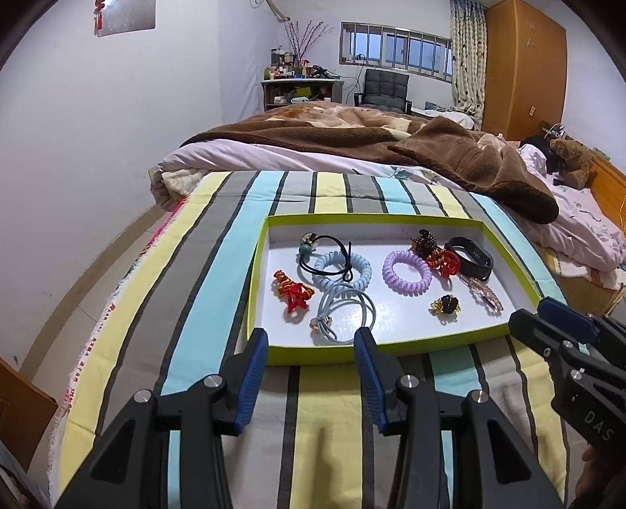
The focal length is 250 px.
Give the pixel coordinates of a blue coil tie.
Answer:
(365,271)

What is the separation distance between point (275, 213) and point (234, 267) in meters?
0.110

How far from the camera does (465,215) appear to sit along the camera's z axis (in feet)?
1.130

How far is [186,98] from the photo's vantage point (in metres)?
1.201

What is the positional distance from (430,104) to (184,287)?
2781 mm

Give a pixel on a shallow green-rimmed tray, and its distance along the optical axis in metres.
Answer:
(341, 354), 0.155 metres

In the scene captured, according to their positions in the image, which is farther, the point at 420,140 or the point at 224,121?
the point at 224,121

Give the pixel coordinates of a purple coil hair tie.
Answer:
(407, 272)

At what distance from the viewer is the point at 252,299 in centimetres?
17.5

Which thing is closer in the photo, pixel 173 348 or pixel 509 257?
pixel 173 348

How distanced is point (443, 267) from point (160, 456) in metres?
0.266

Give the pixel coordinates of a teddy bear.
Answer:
(573, 159)

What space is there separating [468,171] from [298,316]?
2.083 ft

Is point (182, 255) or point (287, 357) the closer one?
point (287, 357)

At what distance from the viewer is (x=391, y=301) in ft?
0.694

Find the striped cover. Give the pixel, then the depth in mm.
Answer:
(313, 415), 138 mm

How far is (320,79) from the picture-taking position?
1.860 m

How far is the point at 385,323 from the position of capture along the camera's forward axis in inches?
7.61

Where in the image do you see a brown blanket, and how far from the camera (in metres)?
(433,155), 0.602 metres

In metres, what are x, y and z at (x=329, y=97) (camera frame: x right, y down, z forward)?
(0.168, -1.561, 2.089)

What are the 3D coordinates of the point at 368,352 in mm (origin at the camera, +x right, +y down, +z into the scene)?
(23, 40, 93)

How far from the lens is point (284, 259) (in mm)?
251

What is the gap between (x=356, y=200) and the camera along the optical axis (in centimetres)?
34.9
